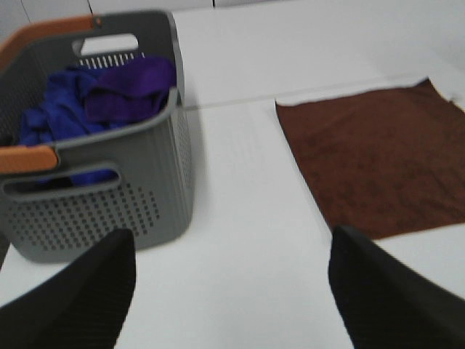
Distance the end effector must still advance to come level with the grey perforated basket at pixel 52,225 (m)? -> 0.262 metres more.
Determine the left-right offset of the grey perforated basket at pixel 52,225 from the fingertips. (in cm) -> Maybe 20.1 centimetres left.
